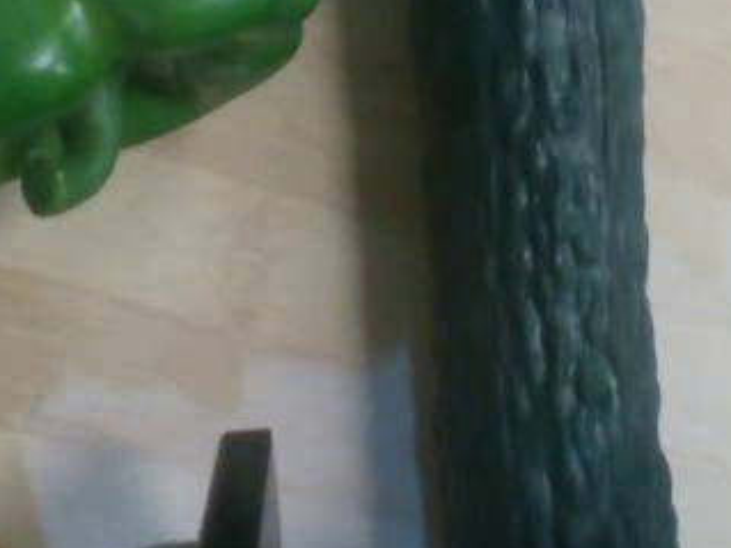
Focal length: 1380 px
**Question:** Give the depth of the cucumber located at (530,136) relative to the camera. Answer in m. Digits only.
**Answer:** 0.215

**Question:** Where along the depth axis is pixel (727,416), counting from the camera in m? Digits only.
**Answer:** 0.256

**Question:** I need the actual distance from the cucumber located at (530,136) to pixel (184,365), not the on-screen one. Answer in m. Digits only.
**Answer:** 0.067

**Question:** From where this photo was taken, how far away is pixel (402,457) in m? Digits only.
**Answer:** 0.237

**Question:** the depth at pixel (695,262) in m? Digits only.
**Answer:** 0.256

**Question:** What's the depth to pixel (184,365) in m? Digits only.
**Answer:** 0.227

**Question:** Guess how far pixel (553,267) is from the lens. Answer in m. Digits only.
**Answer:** 0.215

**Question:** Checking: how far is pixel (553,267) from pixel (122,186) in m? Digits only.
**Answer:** 0.071

